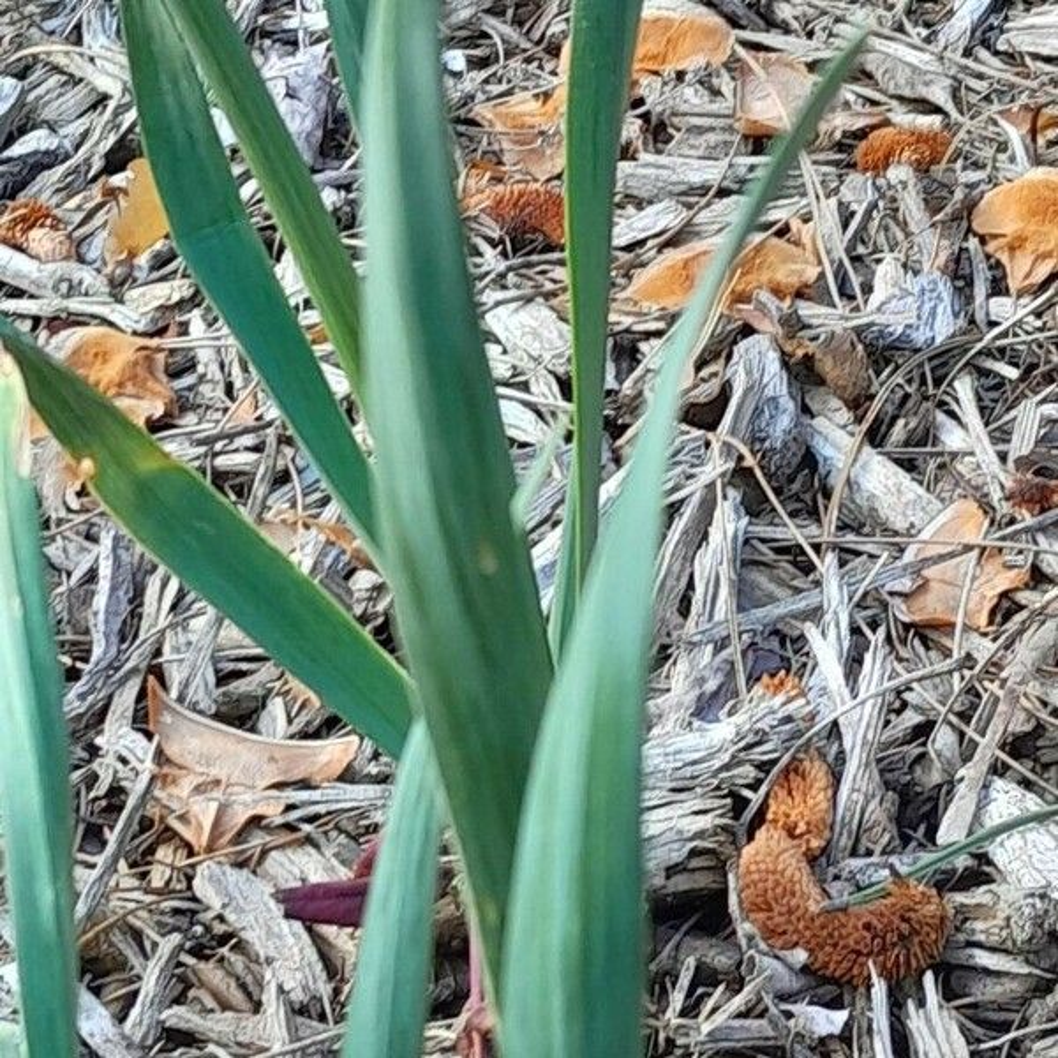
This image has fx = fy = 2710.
The depth at the point at (736, 478) is 72.4cm.
Of the orange-brown leaf near (230, 771) and the point at (168, 156), the camera is farther from the orange-brown leaf near (230, 771).
Looking through the camera, the dry plant debris near (804, 898) is about 61.3cm away.
The image puts the point at (129, 182) at a depth of 83.8cm.
From the dry plant debris near (804, 898) to the orange-brown leaf near (230, 771) it is 14.7cm.
As far as I can tell, the point at (905, 700) is 67.0cm from the camera.
